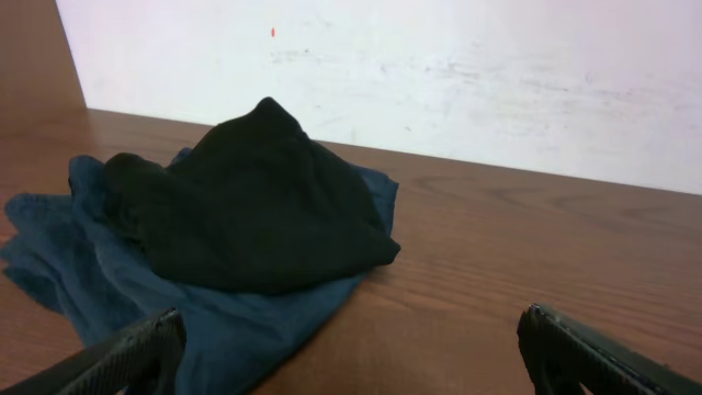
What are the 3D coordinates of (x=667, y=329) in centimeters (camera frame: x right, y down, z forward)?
(29.5, 12.4, 33.2)

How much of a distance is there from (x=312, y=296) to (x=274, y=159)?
0.433 ft

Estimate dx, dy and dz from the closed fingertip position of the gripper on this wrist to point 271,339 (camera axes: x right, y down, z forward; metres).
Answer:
(-0.053, 0.060, 0.139)

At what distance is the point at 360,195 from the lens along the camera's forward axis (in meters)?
0.323

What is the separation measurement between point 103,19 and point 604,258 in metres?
0.803

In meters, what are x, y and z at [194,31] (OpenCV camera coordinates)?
(-0.253, -0.265, 0.561)

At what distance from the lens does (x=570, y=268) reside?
39.5 cm

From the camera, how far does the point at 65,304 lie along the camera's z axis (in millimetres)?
236

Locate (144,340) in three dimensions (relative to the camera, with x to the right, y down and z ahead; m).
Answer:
(-0.046, 0.031, 0.077)

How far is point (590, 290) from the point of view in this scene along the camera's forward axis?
36.7 cm

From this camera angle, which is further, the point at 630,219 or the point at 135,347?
the point at 630,219

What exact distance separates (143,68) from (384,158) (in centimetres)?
43.9

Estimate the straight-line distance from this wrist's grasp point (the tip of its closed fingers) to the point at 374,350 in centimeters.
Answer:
20.7

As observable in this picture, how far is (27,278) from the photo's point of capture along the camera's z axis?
26.5 centimetres

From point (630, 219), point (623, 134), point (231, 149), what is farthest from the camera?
point (623, 134)

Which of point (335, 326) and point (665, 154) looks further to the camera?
point (665, 154)

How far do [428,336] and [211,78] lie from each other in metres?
0.529

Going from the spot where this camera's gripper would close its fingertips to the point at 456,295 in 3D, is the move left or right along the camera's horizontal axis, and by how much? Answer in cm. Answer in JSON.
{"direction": "right", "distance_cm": 10.0}

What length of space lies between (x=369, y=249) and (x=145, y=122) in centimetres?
53.5

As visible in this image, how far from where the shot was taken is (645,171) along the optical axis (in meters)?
0.585

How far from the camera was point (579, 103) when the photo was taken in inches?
21.43

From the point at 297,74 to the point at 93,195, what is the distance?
14.59 inches

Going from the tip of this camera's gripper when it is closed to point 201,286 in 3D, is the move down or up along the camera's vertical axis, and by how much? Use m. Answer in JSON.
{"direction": "down", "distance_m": 0.026}

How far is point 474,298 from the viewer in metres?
0.341

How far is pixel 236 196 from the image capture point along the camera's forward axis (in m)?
0.285

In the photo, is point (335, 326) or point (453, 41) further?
point (453, 41)

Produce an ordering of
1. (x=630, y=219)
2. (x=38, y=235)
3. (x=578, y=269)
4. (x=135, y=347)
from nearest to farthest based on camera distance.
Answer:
1. (x=135, y=347)
2. (x=38, y=235)
3. (x=578, y=269)
4. (x=630, y=219)
